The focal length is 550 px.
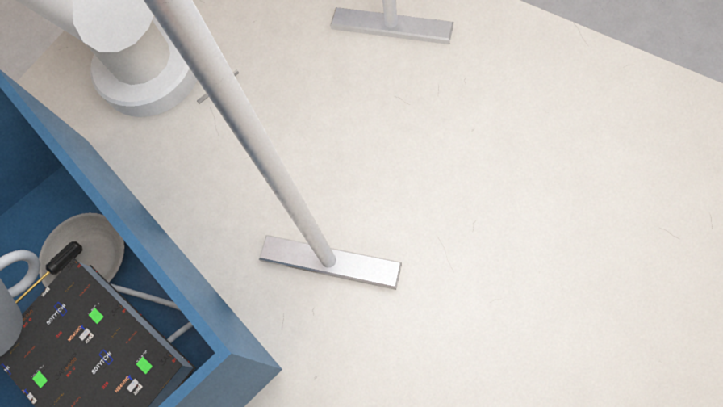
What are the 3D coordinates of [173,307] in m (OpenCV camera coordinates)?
(-0.205, 0.113, 0.602)

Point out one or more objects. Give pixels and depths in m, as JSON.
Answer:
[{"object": "screwdriver", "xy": [57, 263], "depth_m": 0.630}]

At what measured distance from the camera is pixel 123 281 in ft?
2.11

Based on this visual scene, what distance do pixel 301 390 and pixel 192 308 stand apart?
188 mm

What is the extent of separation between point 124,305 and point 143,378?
0.08m

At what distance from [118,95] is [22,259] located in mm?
259

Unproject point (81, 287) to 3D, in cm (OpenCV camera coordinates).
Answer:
(-28.6, 8.5, 56.2)

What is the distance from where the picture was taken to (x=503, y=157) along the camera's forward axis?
65.1 centimetres

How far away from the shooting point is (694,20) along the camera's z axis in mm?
1542

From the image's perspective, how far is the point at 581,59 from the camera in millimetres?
686

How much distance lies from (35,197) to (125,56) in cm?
21.8

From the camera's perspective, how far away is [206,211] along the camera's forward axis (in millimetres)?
666

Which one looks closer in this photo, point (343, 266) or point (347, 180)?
point (343, 266)

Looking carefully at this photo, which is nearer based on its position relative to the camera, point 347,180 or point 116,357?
point 116,357

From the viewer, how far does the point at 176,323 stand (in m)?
0.62

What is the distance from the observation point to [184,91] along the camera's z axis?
0.71m

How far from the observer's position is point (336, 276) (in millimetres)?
613

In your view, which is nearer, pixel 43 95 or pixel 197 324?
pixel 197 324
